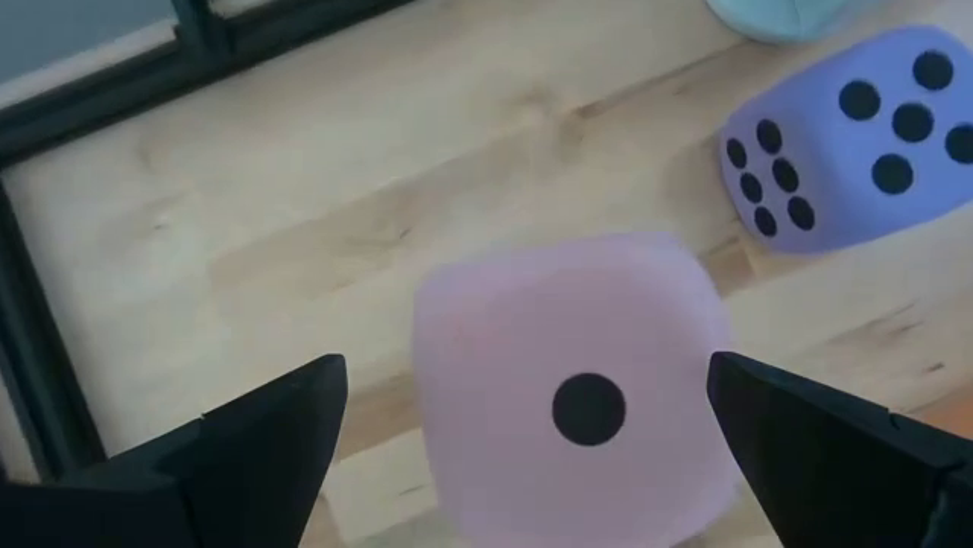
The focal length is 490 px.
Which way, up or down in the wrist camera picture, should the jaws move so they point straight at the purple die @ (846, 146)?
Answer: up
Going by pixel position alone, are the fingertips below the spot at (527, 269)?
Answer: yes
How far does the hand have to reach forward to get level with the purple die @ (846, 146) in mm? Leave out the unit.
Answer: 107
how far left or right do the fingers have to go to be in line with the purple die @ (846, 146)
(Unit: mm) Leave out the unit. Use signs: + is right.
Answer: 133
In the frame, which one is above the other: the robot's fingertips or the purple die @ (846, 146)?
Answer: the purple die @ (846, 146)
